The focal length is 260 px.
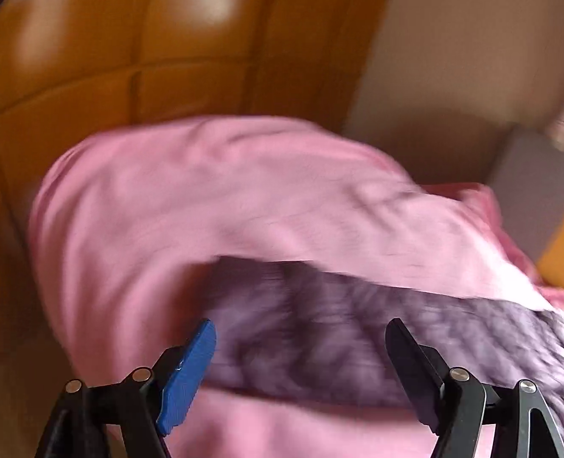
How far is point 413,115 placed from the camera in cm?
113.6

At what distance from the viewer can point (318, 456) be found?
0.117 meters

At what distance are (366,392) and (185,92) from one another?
79.3 centimetres

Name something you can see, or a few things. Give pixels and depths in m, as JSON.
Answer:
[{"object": "pink sheet", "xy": [200, 192], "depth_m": 0.315}, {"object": "purple quilted jacket", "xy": [345, 332], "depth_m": 0.187}]

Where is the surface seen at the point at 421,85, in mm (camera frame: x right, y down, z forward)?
(687, -758, 1056)

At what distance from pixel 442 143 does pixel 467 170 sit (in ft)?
0.595

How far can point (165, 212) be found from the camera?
0.274 metres

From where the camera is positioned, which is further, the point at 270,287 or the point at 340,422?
the point at 270,287

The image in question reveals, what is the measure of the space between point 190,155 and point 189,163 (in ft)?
0.083

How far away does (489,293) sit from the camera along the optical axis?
0.269 m

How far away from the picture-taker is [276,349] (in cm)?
17.1

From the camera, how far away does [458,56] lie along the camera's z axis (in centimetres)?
85.3

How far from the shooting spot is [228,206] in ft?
0.992

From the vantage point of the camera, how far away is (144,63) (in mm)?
495

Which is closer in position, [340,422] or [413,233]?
[340,422]

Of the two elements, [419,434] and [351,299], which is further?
[351,299]

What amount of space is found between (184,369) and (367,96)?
5.016 ft

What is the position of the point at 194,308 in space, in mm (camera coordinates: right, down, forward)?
(-71, 62, 194)
